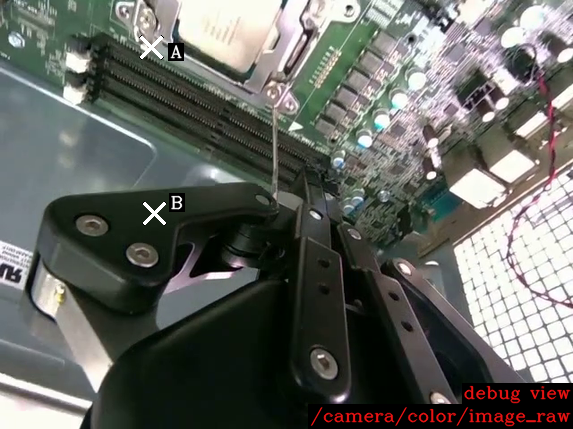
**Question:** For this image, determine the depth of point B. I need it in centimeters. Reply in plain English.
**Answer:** Maybe 8.3cm.

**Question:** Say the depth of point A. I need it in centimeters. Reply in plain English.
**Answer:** It's about 18.1cm away.

